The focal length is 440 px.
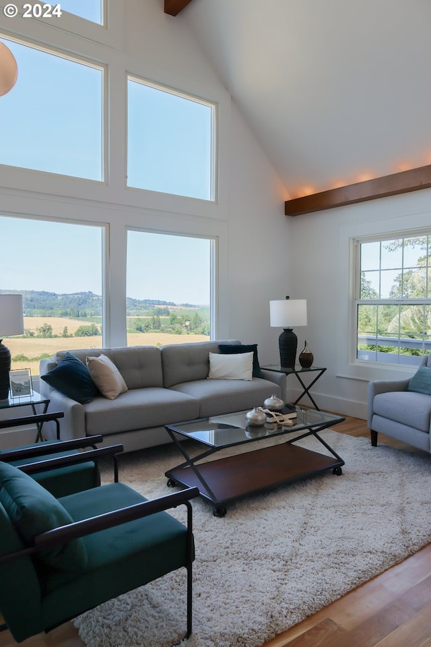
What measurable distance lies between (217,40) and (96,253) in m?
2.68

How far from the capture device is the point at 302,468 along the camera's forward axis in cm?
331

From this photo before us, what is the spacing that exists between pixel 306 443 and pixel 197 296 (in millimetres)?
2109

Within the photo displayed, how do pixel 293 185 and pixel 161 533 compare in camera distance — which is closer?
pixel 161 533

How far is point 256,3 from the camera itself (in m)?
4.22

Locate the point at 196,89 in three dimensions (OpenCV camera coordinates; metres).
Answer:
(-0.22, -2.63, 5.02)

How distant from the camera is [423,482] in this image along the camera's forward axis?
325 cm

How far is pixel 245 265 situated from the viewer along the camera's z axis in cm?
562

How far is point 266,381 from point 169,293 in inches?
58.3

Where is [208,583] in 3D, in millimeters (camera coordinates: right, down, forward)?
(-33, 1223, 2096)

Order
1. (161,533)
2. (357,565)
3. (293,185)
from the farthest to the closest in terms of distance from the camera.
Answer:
(293,185) → (357,565) → (161,533)

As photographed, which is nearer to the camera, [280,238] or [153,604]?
[153,604]

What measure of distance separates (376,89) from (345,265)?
6.20 ft

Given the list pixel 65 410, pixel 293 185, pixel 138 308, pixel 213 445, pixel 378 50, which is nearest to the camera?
pixel 213 445

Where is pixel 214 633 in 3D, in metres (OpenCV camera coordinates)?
(0.00, 1.23, 1.77)

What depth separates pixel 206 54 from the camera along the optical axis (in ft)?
16.7

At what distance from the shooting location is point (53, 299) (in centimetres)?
425

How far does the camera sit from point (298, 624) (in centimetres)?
185

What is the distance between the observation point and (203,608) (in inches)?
75.4

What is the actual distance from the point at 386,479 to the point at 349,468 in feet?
0.99

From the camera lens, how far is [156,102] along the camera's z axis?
15.9 ft

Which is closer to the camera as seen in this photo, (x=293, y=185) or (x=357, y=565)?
(x=357, y=565)

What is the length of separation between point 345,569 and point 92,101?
175 inches
